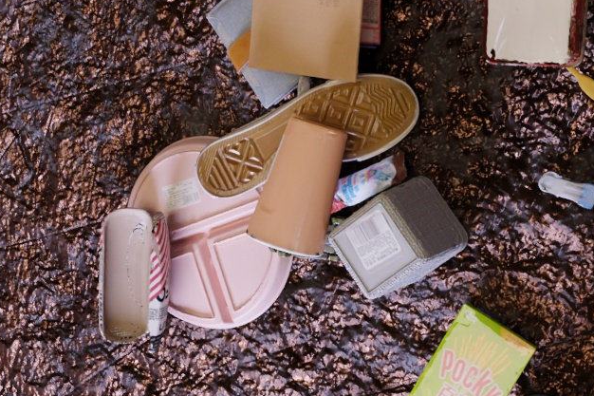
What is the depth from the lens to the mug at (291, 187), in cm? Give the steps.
Edges: (319, 123), (280, 251)
True size parallel to the image plane ≈ 13.0 cm
Apparent size = sqrt((319 - 280)^2 + (251 - 123)^2) = 134 px
Focal length ≈ 870 px
Distance from the camera = focal length * true size / apparent size = 870 * 13.0 / 134 = 84.4 cm
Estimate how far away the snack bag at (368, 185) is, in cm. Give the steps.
Edges: (332, 202), (406, 168)
True size parallel to the image plane ≈ 8.5 cm
Apparent size = sqrt((406 - 332)^2 + (202 - 168)^2) = 81 px
Distance from the camera = focal length * true size / apparent size = 870 * 8.5 / 81 = 91.3 cm
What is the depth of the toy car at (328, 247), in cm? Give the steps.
Edges: (269, 248), (339, 255)
True size parallel to the image plane ≈ 7.6 cm
Apparent size = sqrt((339 - 269)^2 + (255 - 248)^2) = 70 px
Distance from the camera = focal length * true size / apparent size = 870 * 7.6 / 70 = 94.5 cm
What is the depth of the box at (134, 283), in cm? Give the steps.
Edges: (136, 208), (132, 342)
True size parallel to the image plane ≈ 15.3 cm
Apparent size = sqrt((136 - 132)^2 + (342 - 208)^2) = 134 px
Distance from the camera = focal length * true size / apparent size = 870 * 15.3 / 134 = 99.3 cm
